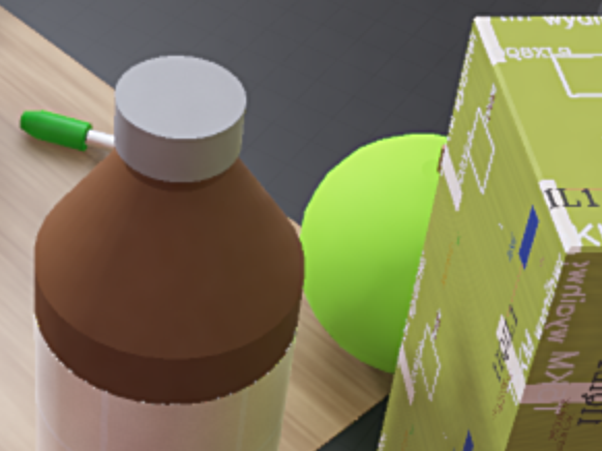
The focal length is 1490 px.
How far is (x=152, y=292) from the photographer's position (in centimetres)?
34.6

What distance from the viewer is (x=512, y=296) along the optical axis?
11.76 inches

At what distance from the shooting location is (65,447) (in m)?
0.387

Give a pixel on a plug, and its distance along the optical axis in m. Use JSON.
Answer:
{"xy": [65, 131], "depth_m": 0.567}

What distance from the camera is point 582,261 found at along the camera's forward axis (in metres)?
0.270
